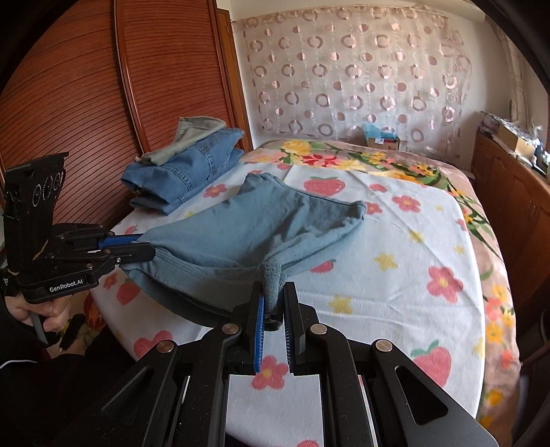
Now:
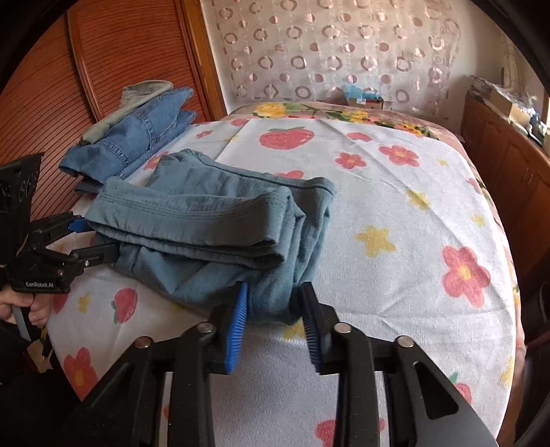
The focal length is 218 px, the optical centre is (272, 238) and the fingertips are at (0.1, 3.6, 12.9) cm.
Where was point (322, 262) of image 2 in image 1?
[354, 273]
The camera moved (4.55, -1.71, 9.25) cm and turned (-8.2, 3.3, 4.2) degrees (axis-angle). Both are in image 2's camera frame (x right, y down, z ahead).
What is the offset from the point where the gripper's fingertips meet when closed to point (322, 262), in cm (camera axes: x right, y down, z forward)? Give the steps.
In image 1: (354, 273)
Lens distortion: small
With the camera's turn undone = (354, 273) rotated by (8.2, -3.3, -4.2) degrees = (340, 236)
Parallax in y = 236 - 262 = -26 px
Pixels from centre = 236 - 238 = -2 px
Depth = (focal length * move down - pixels from centre * move ahead) / parallax = (218 * (-1.71) - (-2) * 9.25) / (-26) = (-372.78 - (-18.5)) / (-26) = -354.28 / (-26) = 13.6 cm
Right of the camera = (x - centre x) * depth / focal length = (322 - 272) * 13.6 / 218 = 3.1 cm
Down from the camera = (y - centre y) * depth / focal length = (262 - 238) * 13.6 / 218 = 1.5 cm
Offset = (right, down, depth) - fingertips = (3.1, 1.5, 13.6) - (0.1, 3.6, 12.9) = (3.0, -2.1, 0.7) cm
Would the fingertips close on that exact spot? no
